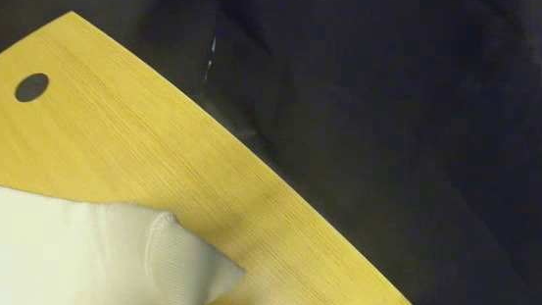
**Question:** Depth estimate for pixel (403,250), please.
**Answer:** Estimated at 84.3 centimeters.

**Question:** Let me know the depth of pixel (437,295).
**Answer:** 81.1 centimeters, roughly.

**Question:** Of pixel (304,28) and pixel (417,64), which lies nearer to the camera?
**Answer:** Pixel (417,64) is in front.

**Question:** So how much further back is pixel (96,60) than pixel (209,233), then?
**Answer:** My estimate is 9.4 centimeters.

**Question:** How far into the scene is pixel (203,218), counting from the camera?
**Answer:** Maybe 29.4 centimeters.

